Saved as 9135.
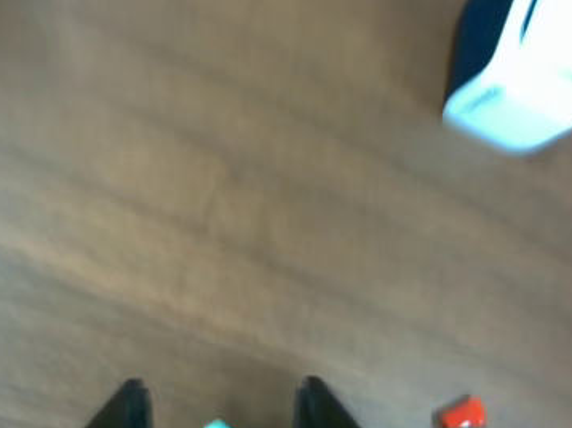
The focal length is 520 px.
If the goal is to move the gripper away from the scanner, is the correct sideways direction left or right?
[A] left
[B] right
[A] left
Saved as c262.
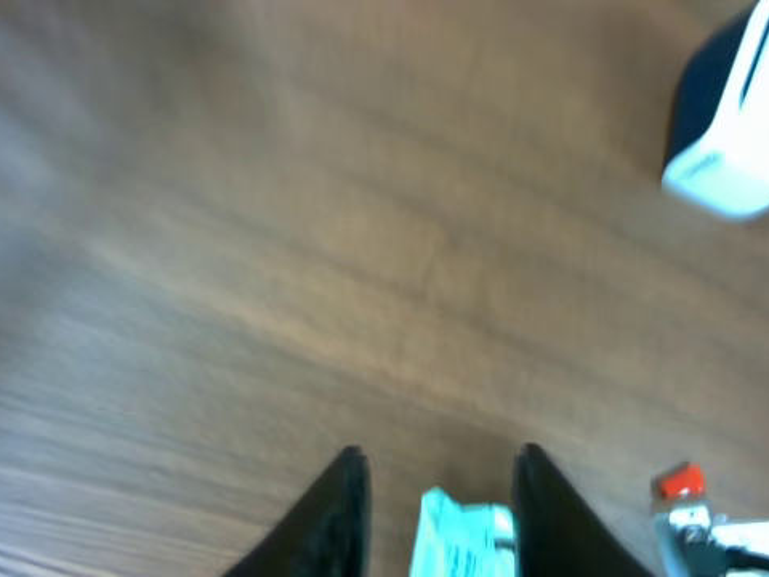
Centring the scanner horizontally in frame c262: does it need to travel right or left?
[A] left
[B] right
[A] left
